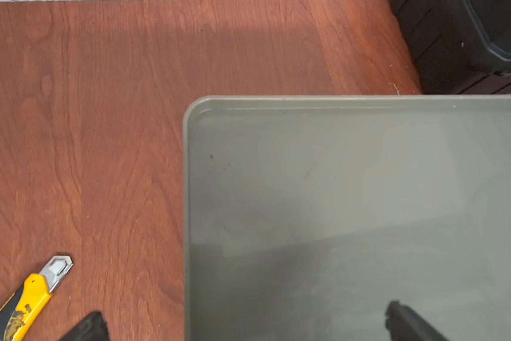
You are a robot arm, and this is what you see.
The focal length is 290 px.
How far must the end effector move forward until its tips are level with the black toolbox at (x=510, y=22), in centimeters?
26.4
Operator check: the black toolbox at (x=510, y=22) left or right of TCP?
right
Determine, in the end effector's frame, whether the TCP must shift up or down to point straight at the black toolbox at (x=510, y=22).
up
